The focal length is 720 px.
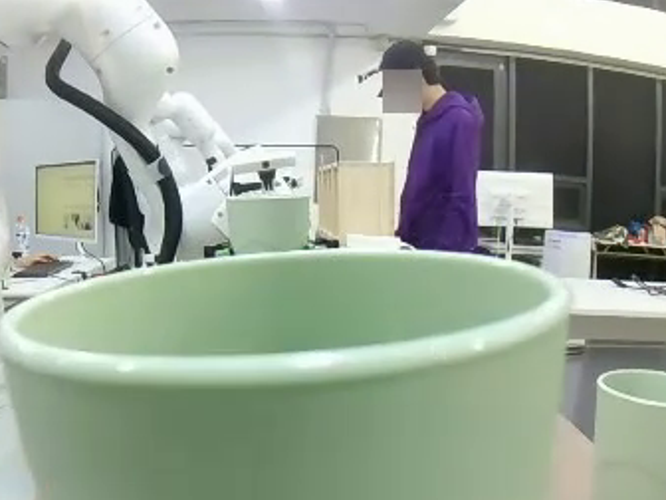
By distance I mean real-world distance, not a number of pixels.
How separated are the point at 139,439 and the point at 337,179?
8.529 ft

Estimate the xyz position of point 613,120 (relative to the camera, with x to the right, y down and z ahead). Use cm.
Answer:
(254.2, -123.0, 604.5)

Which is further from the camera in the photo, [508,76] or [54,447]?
[508,76]

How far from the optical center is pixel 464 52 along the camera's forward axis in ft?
19.757

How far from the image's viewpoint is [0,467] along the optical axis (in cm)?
82.8

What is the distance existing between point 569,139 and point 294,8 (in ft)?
8.654

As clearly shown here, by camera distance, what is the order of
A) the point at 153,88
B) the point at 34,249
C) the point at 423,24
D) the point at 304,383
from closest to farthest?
the point at 304,383 → the point at 153,88 → the point at 34,249 → the point at 423,24

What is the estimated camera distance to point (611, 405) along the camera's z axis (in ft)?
1.453

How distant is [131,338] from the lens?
0.372 ft

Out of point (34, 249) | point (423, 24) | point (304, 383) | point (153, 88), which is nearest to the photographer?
point (304, 383)

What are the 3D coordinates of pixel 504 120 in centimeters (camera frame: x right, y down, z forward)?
(151.1, -116.3, 607.1)

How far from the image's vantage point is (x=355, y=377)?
0.062 meters

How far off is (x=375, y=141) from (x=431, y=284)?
5.703 m

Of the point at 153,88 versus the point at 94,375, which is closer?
the point at 94,375

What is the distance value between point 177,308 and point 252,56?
19.657ft

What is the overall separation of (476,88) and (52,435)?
247.43 inches

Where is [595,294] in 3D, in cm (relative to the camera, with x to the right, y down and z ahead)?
(83.6, 12.0, 214.6)

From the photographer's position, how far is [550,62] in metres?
5.990

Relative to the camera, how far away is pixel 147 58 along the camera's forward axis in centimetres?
89.7

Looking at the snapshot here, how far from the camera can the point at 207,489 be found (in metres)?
0.063

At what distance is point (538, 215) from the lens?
5.105 metres

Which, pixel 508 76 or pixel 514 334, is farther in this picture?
pixel 508 76
